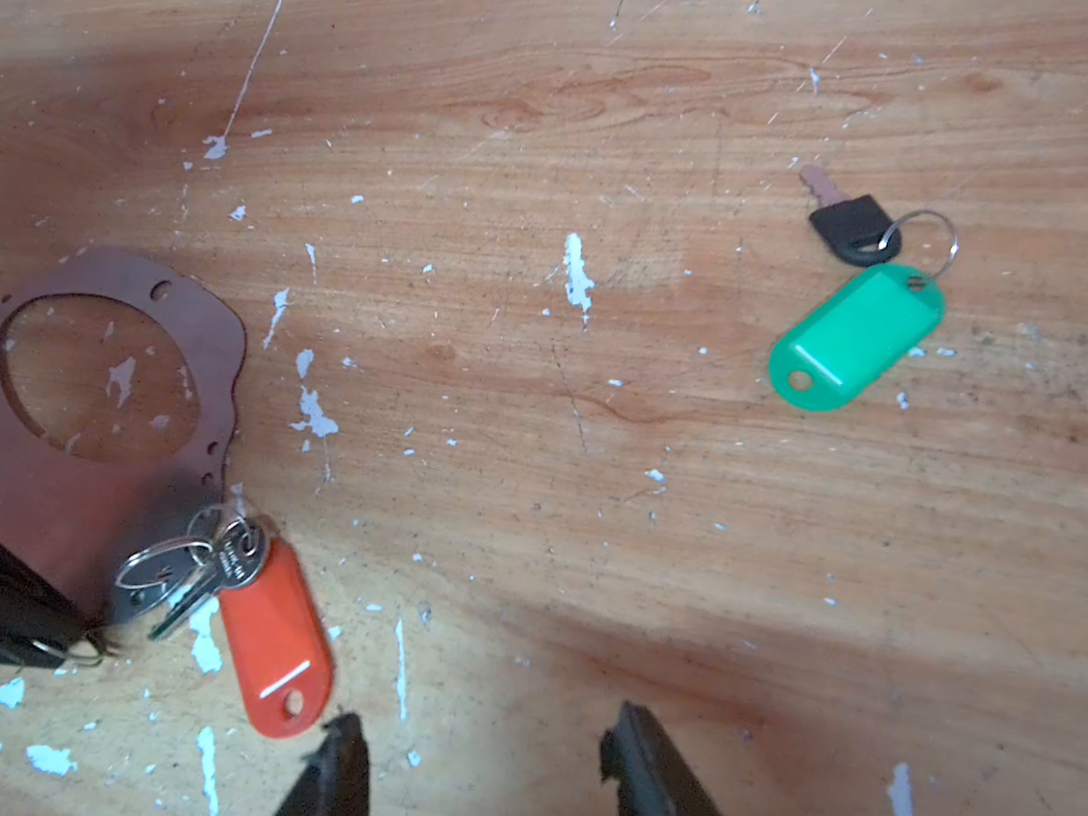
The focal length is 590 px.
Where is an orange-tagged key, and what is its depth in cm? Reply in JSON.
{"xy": [276, 640], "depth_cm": 15.1}
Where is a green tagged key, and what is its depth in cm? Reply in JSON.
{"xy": [880, 313], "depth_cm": 15.3}
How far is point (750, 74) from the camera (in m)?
0.21
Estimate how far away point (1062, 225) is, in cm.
15.7
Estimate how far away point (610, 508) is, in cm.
14.9
